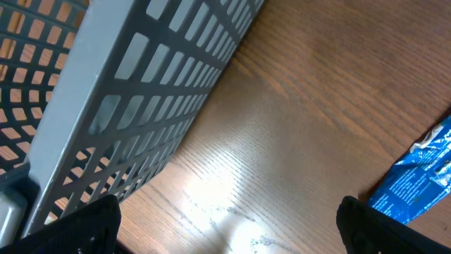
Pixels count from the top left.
Q: How far should the end effector advance along its axis to be level with the blue snack packet, in inches?
A: 5.7 in
Q: Estimate the left/right move needed to align the gripper with the blue snack packet. (Unit: inches)
A: Right by 9.0 in
